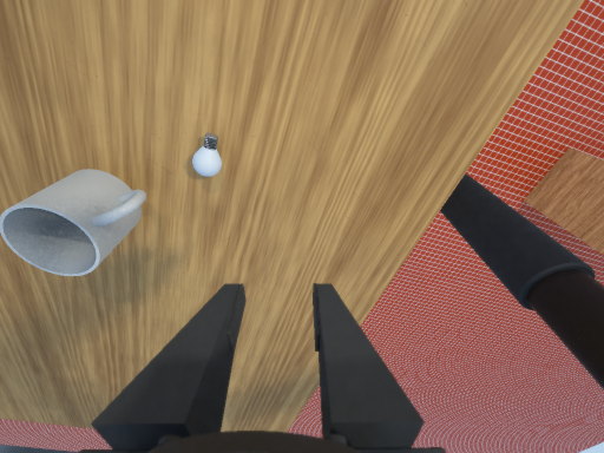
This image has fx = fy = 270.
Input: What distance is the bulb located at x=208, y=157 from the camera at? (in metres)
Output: ~0.250 m
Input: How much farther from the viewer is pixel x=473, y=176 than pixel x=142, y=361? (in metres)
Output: ~0.803 m
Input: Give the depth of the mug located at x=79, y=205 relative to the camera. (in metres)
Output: ~0.236 m
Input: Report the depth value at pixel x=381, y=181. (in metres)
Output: ~0.289 m
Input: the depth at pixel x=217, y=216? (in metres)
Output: ~0.312 m
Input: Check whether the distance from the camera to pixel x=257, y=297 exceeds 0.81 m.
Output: No
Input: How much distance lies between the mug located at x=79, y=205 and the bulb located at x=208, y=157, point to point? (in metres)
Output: ~0.118 m
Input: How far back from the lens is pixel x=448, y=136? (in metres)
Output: ~0.263 m
